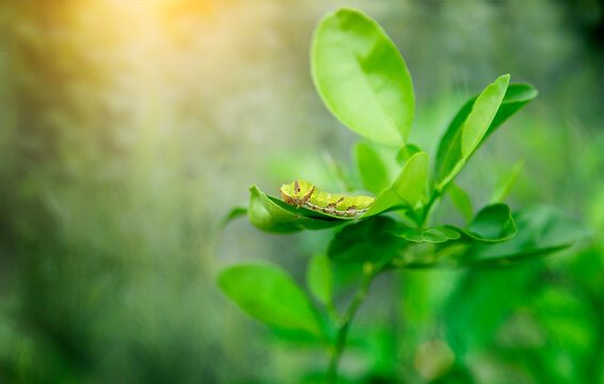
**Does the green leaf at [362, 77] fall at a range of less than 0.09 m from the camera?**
Nope

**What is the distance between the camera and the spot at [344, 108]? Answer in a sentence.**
The range from the camera to the spot at [344, 108] is 0.214 m.

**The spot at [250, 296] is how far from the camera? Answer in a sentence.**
The z-distance from the camera to the spot at [250, 296] is 0.263 m.

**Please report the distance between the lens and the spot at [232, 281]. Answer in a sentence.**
From the lens, the spot at [232, 281] is about 0.259 m away.

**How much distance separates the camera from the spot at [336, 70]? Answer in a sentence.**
The distance from the camera to the spot at [336, 70] is 0.215 m.

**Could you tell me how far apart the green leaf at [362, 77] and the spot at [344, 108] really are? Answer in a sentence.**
Measured in 3D, the distance from the green leaf at [362, 77] to the spot at [344, 108] is 0.014 m.

